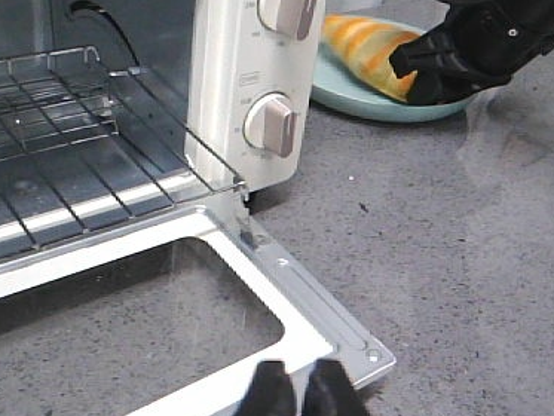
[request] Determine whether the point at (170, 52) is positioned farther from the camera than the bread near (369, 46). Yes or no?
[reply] No
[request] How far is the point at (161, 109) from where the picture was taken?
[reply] Looks like 45.2 centimeters.
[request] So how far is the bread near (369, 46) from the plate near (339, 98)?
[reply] Close to 7.7 centimeters.
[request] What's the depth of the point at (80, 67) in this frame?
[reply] Depth: 51.5 centimeters.
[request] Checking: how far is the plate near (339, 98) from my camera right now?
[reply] Approximately 61.0 centimeters.
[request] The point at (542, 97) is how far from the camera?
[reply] 68.3 centimeters or so.
